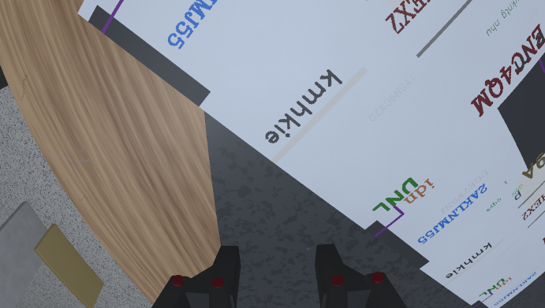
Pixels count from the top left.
Roughly how far is the point at 90,56 from the point at 90,294 in the actual scene? Measure in centimeters. Use a full sentence.
=> The point at 90,56 and the point at 90,294 are 192.0cm apart.
Is the point at 90,294 farther from the camera than the point at 2,116?
=> yes
Quick one: depth of the point at 23,143? Measure in centimeters. Use a full sentence.
=> In this image, the depth of the point at 23,143 is roughly 113.0cm.
Range to the point at 111,278? Measure in centimeters. Use a full sentence.
=> The camera's distance to the point at 111,278 comes out to 157.9cm.
